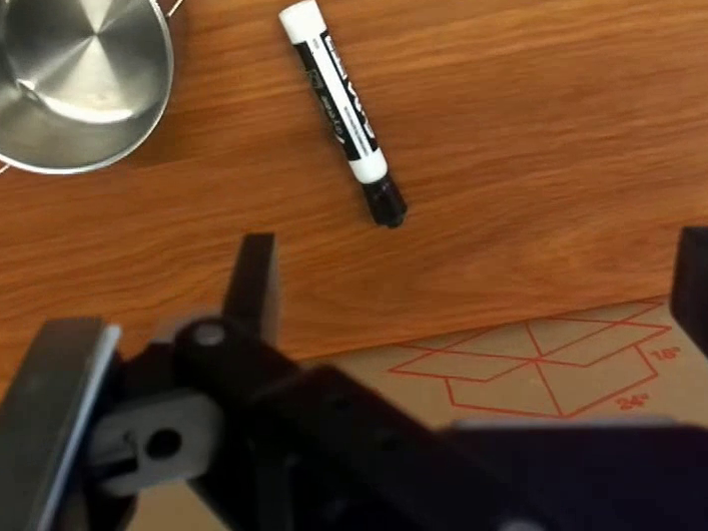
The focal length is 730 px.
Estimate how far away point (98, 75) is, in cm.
35.7
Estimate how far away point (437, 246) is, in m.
0.40
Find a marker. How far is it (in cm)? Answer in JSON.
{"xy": [343, 104], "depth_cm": 35.0}
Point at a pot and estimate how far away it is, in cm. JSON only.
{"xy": [51, 50], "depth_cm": 35.3}
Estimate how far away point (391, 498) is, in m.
0.07
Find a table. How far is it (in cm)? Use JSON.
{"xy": [562, 61], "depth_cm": 36.7}
